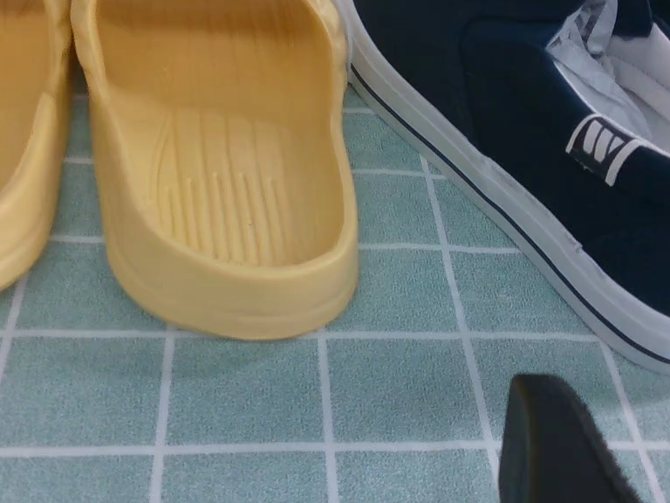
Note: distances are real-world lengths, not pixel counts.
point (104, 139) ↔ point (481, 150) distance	13.2 cm
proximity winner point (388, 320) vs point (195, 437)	point (195, 437)
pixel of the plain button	not in this picture
